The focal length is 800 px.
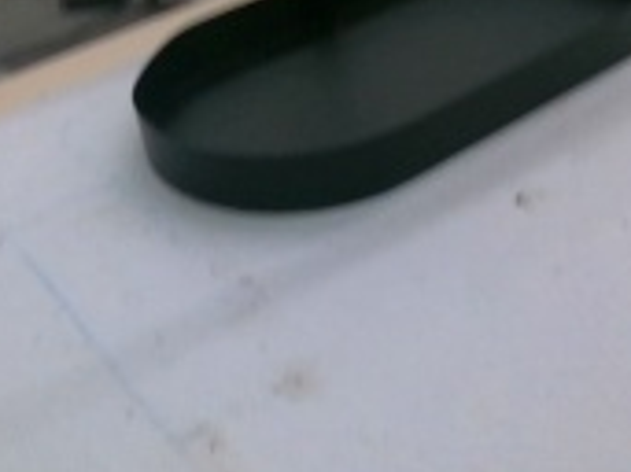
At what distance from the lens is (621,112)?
373 mm

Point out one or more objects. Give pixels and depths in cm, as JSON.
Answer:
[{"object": "tray", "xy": [407, 64], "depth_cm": 42.3}]

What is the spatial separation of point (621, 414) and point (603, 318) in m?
0.04

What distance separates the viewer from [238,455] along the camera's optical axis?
23.6 cm

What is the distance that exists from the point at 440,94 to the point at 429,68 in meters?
0.03

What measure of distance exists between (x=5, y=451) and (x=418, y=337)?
139mm

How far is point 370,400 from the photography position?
0.25 m

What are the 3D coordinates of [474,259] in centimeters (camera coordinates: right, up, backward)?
(5.7, -0.9, -30.0)

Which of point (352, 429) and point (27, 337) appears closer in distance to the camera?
point (352, 429)

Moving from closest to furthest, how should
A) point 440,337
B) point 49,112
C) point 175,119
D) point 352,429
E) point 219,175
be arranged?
point 352,429, point 440,337, point 219,175, point 175,119, point 49,112

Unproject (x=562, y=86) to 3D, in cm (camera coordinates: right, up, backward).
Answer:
(11.2, 6.8, -38.1)

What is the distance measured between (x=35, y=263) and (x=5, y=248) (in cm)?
2.0

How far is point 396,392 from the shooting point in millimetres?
252

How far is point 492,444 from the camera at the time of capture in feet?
0.77

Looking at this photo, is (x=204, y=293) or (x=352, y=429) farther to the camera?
(x=204, y=293)

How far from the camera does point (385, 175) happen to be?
0.33 meters

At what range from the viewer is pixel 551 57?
1.198ft

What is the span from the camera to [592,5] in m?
0.46
